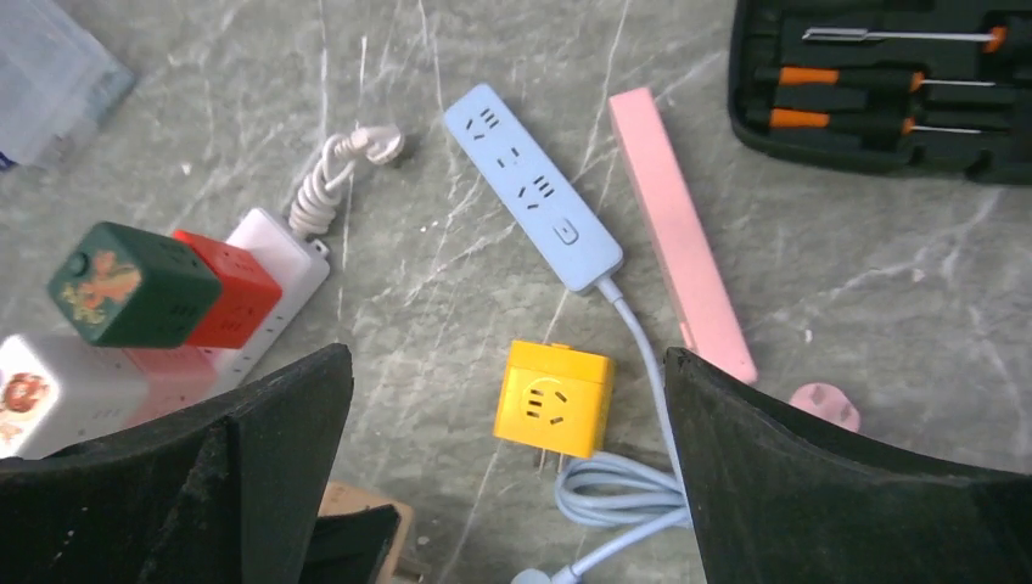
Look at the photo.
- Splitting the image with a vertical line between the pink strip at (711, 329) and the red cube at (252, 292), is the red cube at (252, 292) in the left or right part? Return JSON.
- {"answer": "left"}
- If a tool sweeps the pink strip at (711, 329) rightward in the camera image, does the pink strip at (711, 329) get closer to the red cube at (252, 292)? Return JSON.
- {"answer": "no"}
